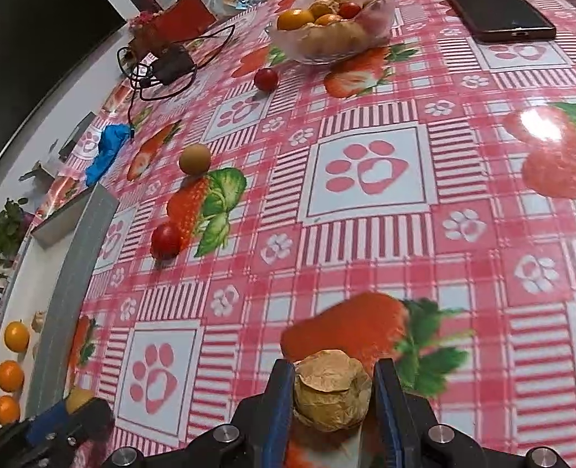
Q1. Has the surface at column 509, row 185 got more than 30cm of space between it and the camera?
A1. No.

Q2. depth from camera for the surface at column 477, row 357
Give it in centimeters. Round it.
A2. 11cm.

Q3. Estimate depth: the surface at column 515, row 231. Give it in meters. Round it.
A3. 0.13m.

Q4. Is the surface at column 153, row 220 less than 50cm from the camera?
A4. Yes.

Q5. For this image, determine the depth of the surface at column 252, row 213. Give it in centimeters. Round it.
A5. 21cm.

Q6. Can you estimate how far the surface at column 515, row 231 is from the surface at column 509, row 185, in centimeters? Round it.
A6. 3cm.

